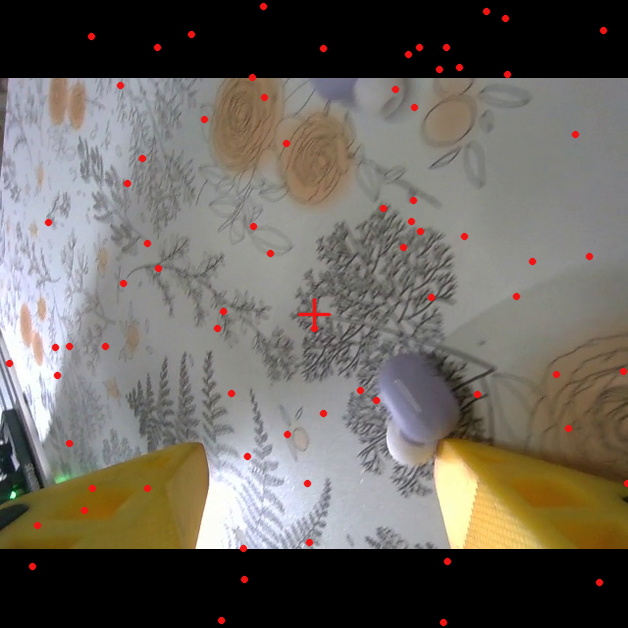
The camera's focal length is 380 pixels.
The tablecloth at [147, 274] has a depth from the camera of 19 centimetres.
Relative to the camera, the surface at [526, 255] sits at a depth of 8 centimetres.
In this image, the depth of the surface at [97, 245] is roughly 23 centimetres.
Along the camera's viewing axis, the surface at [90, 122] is 23 centimetres out.
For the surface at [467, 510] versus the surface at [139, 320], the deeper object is the surface at [139, 320].
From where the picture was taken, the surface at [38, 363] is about 33 centimetres away.
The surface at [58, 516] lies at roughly 6 centimetres from the camera.
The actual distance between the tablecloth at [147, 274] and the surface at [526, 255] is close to 17 centimetres.
